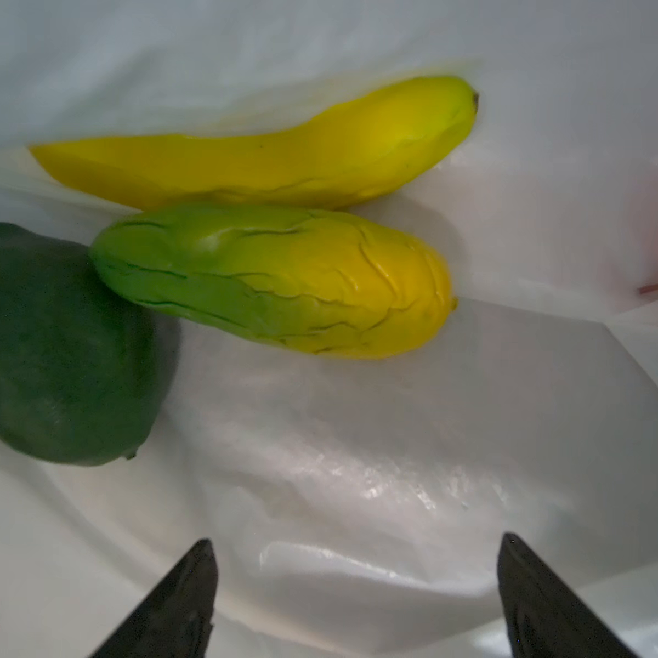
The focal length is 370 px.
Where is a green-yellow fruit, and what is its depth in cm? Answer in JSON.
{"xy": [272, 278], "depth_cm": 11.5}
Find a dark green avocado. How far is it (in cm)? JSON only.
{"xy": [45, 346], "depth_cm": 11.9}
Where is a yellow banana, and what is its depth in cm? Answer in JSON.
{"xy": [272, 165], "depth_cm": 12.9}
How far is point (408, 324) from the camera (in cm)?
12.0
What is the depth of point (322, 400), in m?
0.16
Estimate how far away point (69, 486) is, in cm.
18.0
